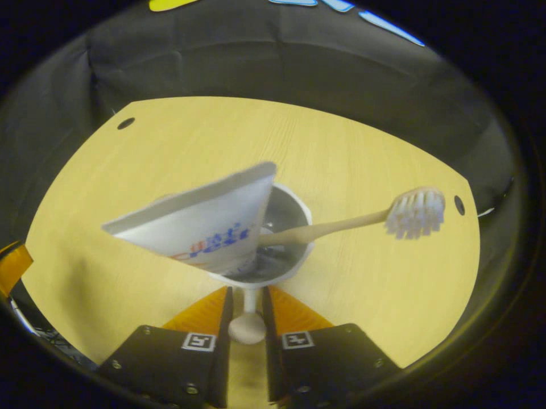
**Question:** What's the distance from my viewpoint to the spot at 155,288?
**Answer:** Approx. 15.6 cm

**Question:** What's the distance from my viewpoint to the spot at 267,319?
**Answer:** Approx. 9.2 cm

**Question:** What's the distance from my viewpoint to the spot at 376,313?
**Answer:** Approx. 16.3 cm

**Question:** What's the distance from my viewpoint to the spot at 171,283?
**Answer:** Approx. 16.2 cm

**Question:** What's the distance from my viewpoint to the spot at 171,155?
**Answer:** Approx. 26.6 cm

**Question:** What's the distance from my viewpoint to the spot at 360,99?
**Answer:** Approx. 33.6 cm

